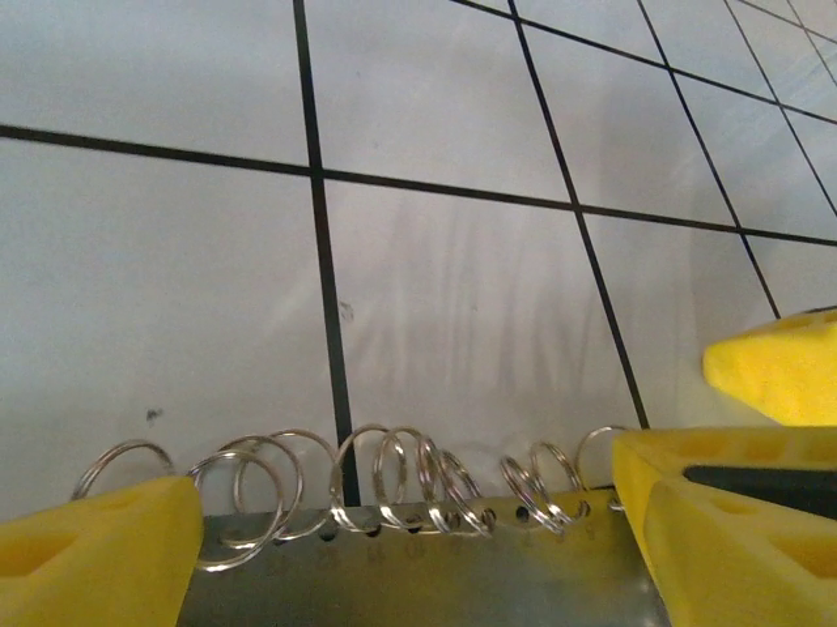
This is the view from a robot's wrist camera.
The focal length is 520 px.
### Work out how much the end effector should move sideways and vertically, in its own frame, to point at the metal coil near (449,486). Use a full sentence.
Aligning the claw with the metal coil near (449,486) in the tool frame takes 6 mm to the right and 20 mm down.

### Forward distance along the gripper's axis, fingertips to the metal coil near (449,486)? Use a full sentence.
Only counting the approach direction, the metal coil near (449,486) is forward of the fingertip plane by 25 mm.

